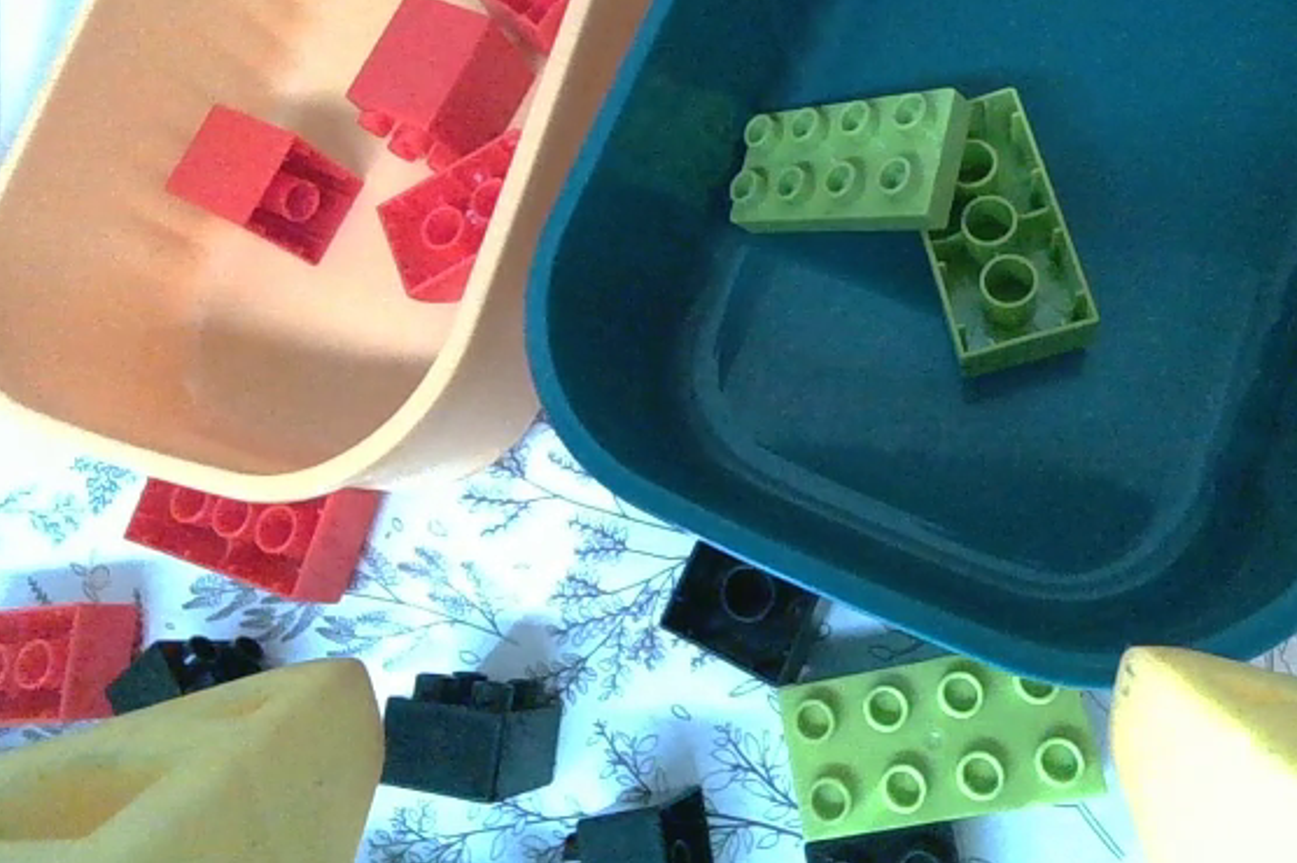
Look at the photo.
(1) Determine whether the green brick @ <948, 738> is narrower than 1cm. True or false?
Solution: false
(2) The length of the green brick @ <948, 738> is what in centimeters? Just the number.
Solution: 6.2
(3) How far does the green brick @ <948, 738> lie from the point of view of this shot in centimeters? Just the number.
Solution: 19.0
